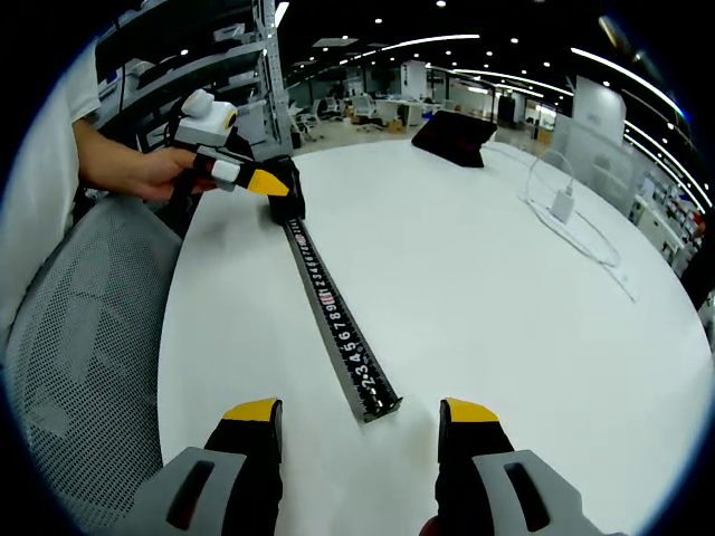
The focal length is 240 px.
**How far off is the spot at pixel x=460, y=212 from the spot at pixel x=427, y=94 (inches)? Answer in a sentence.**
The 3D distance between the spot at pixel x=427, y=94 and the spot at pixel x=460, y=212 comes to 233.7 inches.

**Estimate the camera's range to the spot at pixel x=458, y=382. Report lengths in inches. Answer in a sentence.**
Measured from the camera, the spot at pixel x=458, y=382 is 5.7 inches away.

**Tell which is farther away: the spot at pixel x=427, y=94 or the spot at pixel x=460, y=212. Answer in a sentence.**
Checking the spot at pixel x=427, y=94 against the spot at pixel x=460, y=212, the farther from the camera turns out to be the spot at pixel x=427, y=94.

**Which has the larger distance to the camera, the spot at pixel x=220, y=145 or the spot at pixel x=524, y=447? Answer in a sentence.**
Comparing the spot at pixel x=524, y=447 and the spot at pixel x=220, y=145, the more distant object is the spot at pixel x=220, y=145.

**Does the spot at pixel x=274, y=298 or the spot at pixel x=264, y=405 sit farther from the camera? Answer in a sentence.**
Looking at the spot at pixel x=274, y=298 and the spot at pixel x=264, y=405, the one further back is the spot at pixel x=274, y=298.

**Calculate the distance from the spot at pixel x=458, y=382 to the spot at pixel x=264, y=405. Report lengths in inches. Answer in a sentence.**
Between the spot at pixel x=458, y=382 and the spot at pixel x=264, y=405, the distance is 5.0 inches.

